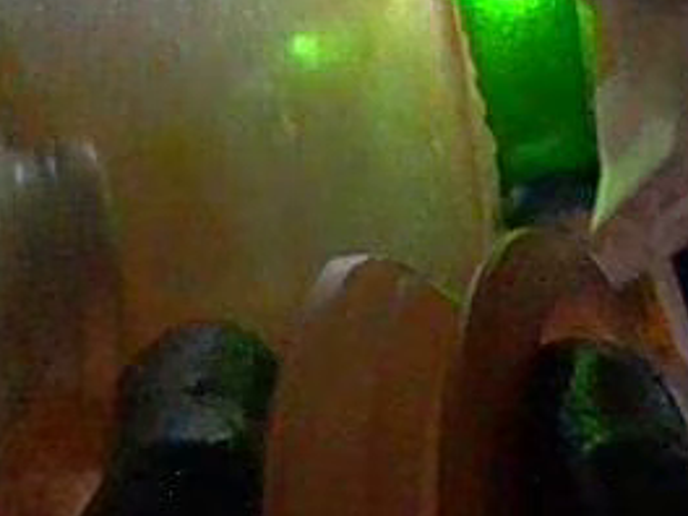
point (301, 371) range from camera (millimeters): 84
point (238, 376) z-depth (millimeters): 84
viewer distance to point (548, 293) (millimeters): 97
point (301, 371)–point (548, 293) distance (millimeters): 26
distance camera to point (259, 342) (millimeters): 90
range to point (272, 407) (millimeters): 82
spatial distance point (358, 504) to point (238, 376) (millimeters): 15
